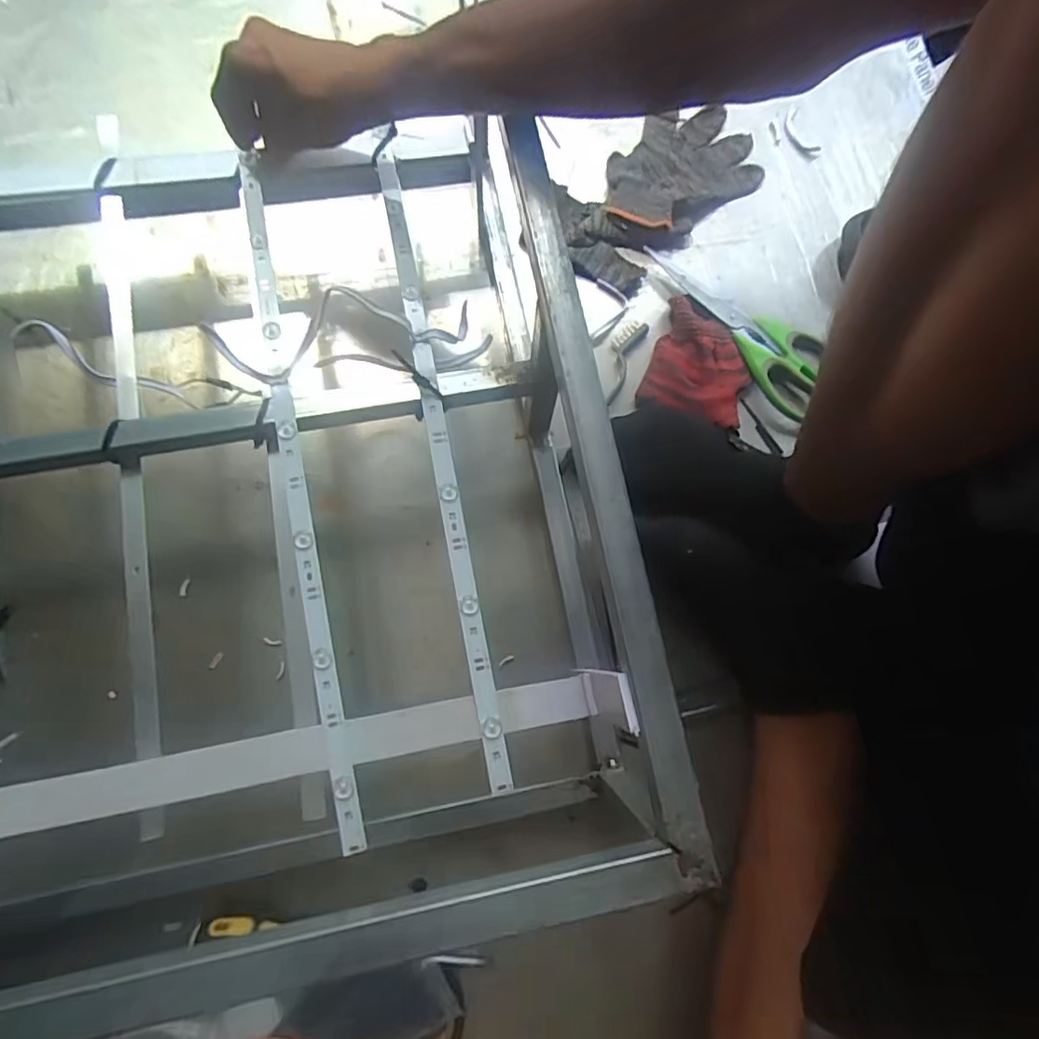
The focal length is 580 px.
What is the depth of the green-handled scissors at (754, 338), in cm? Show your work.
Edges: (646, 249), (802, 420)
Real size parallel to the image plane ≈ 22.3 cm
Apparent size = √((802 − 646)² + (420 − 249)²) = 231 px
Depth = focal length × real size / apparent size = 580 × 22.3 / 231 = 56.0 cm
